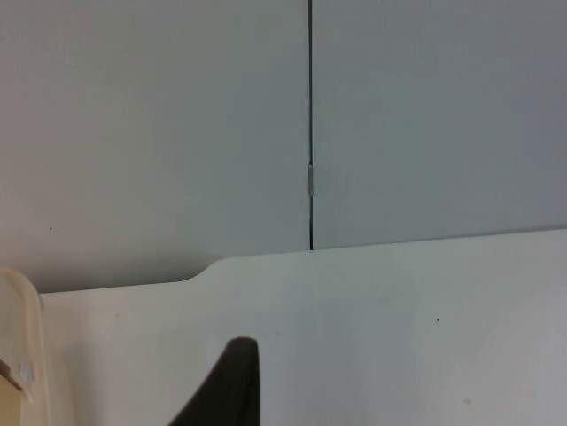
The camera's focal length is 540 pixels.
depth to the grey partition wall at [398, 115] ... 53.8cm
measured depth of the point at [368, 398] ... 55.5cm
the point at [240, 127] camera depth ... 53.3cm
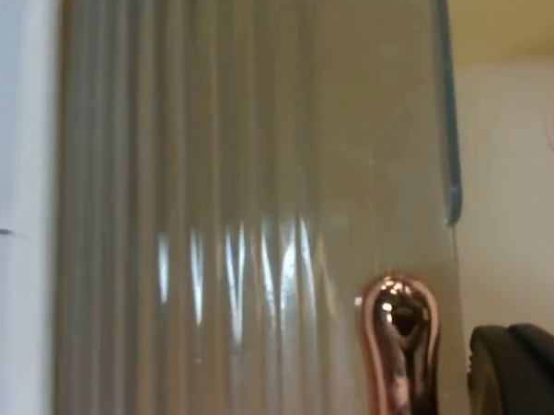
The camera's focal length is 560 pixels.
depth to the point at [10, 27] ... 37.2cm
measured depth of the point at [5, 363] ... 38.1cm
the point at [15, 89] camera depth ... 37.6cm
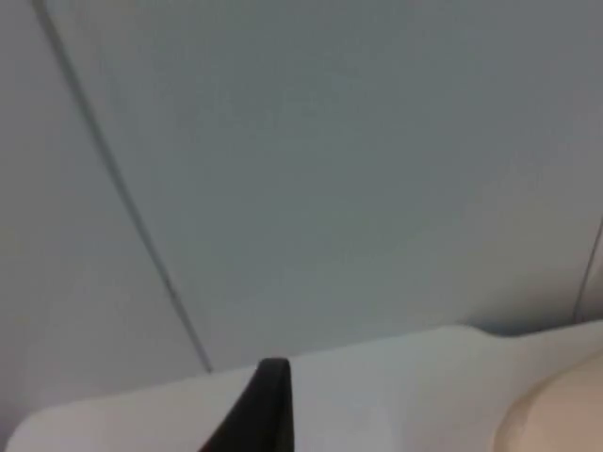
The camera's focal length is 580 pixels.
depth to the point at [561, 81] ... 42.4cm
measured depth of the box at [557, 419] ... 33.2cm
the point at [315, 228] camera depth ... 49.0cm
